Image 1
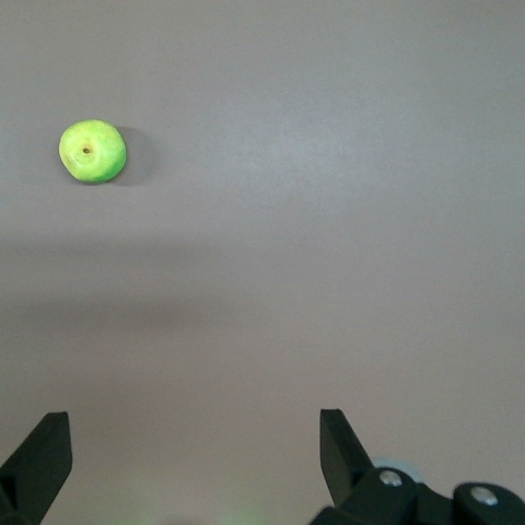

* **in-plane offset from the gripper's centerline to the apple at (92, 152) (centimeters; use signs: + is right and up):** -15.0, +15.6
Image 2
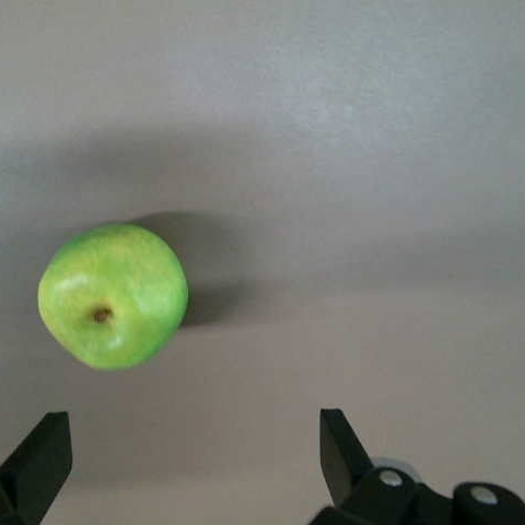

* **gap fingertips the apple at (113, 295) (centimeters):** 8.6
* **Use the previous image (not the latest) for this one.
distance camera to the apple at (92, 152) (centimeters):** 53.0
